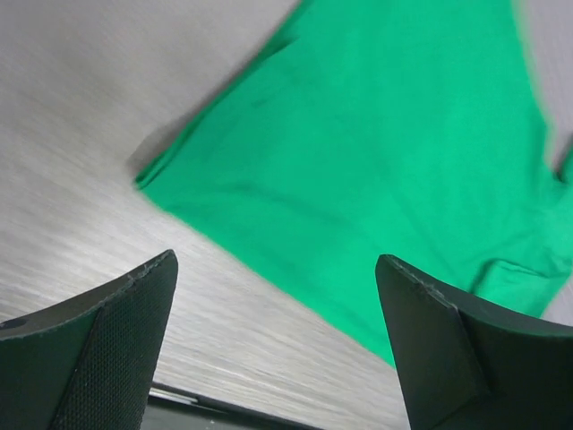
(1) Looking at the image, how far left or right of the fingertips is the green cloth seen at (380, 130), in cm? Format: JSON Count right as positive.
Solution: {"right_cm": 8.0}
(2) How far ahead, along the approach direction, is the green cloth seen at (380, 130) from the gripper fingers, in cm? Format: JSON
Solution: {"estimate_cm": 15.2}
